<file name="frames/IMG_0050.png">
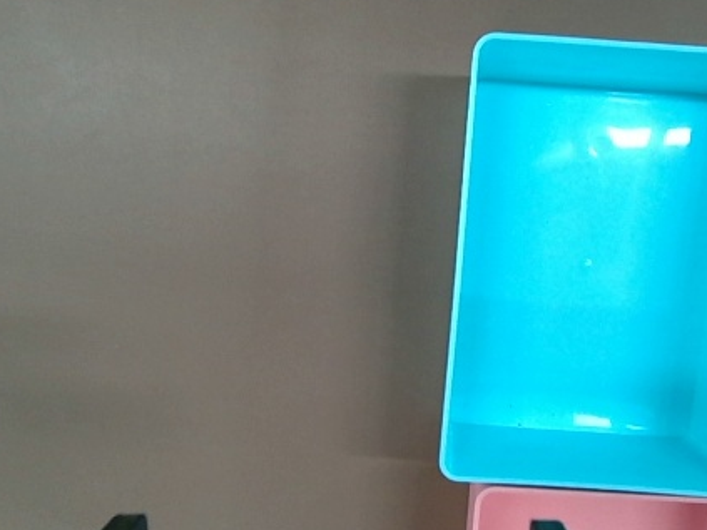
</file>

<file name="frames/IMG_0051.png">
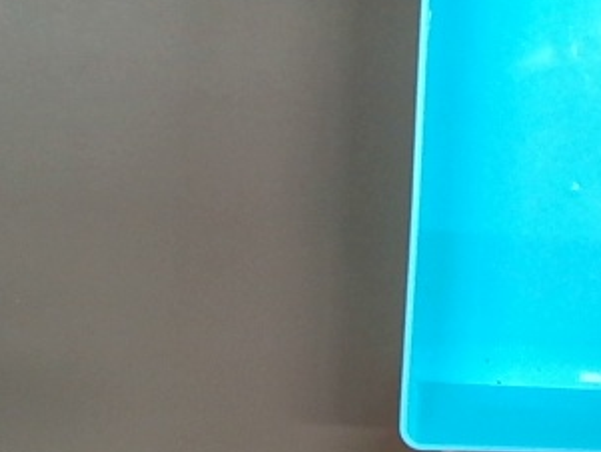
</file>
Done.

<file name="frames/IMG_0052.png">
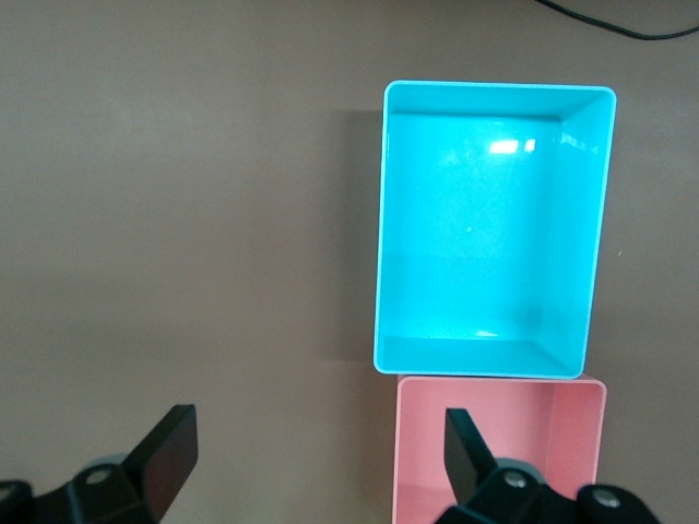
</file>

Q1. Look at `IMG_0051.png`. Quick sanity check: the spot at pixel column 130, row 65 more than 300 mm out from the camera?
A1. yes

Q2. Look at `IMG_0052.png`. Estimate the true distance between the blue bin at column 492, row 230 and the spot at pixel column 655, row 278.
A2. Straight line: 233 mm.

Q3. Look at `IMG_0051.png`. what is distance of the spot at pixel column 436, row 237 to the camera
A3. Around 563 mm.

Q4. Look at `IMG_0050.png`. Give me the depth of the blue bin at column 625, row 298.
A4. Its depth is about 551 mm.

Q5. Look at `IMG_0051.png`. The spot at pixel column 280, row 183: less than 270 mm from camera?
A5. no

